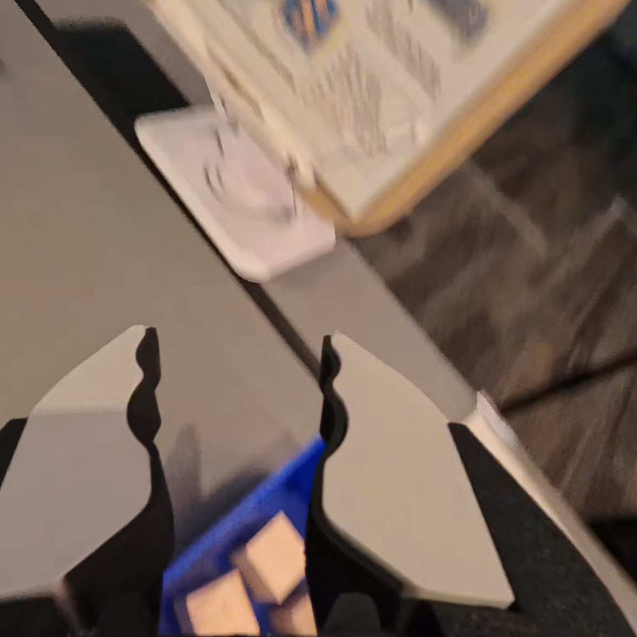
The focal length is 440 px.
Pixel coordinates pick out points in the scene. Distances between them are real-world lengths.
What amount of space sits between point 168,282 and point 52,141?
0.618 ft

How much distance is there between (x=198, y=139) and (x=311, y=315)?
25.1cm

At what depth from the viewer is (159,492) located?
6.7 centimetres

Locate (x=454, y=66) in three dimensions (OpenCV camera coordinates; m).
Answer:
(0.078, -0.156, 0.320)

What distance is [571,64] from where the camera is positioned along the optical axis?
16.077 ft

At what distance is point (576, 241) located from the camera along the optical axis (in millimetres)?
2936

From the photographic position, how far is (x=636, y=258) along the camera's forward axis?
10.681ft

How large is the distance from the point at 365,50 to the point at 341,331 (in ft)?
0.836

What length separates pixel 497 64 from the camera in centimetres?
31.2

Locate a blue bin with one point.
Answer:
(257, 503)

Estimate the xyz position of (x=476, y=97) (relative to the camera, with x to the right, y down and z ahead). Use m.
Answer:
(0.092, -0.135, 0.319)

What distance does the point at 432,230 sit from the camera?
218.3 centimetres

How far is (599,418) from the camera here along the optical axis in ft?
6.792

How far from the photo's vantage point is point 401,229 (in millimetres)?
2064

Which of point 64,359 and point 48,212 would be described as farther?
point 48,212

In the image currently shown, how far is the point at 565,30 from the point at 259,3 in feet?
0.671
